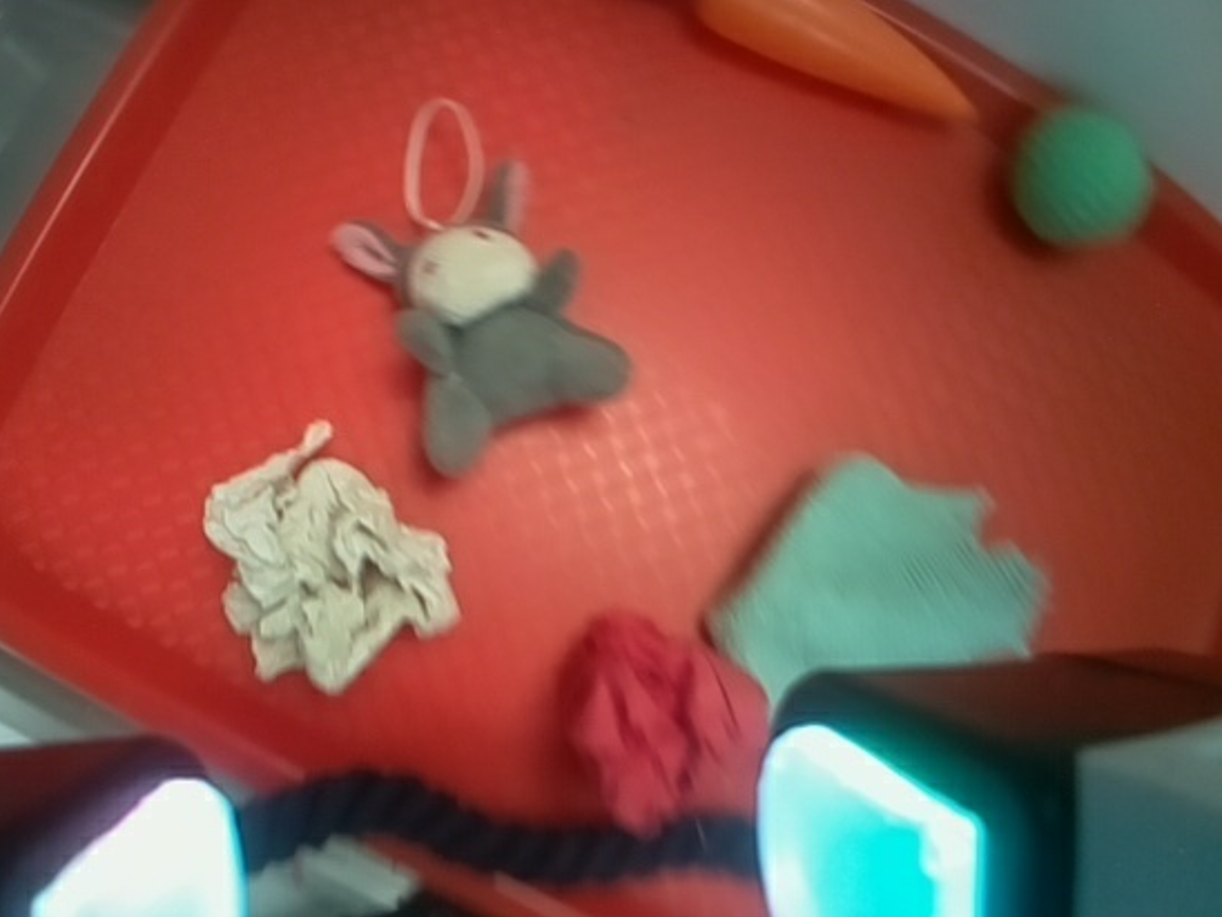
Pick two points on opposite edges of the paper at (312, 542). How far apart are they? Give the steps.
Real span ≈ 6.1 cm
Opposite edges: (265, 463), (379, 655)
Apparent span = √((379 - 265)² + (655 - 463)²) = 223 px
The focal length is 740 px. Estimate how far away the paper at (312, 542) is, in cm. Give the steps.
Depth = focal length · real span / apparent span = 740 · 6.1 / 223 = 20.2 cm
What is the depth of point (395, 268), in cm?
21.0
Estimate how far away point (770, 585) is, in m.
0.198
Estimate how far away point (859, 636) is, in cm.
19.3
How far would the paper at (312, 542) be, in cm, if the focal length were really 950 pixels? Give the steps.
Depth = focal length · real span / apparent span = 950 · 6.1 / 223 = 26.0 cm
